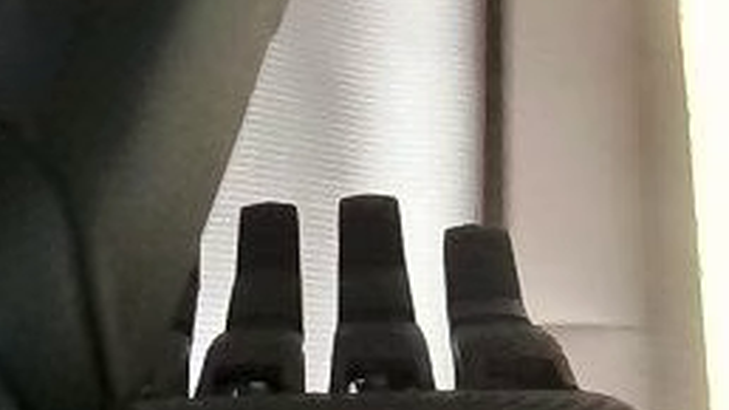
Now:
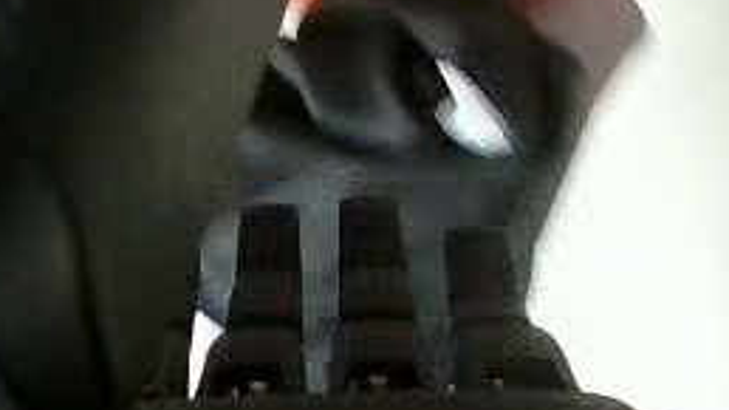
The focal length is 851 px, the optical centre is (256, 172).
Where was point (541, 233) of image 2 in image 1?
out of view
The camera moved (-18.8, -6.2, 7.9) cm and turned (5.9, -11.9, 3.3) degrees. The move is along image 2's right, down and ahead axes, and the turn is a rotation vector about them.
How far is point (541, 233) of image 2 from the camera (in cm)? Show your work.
Same point in image 1: out of view, so can't triangulate
Estimated depth ≈ 39.3 cm
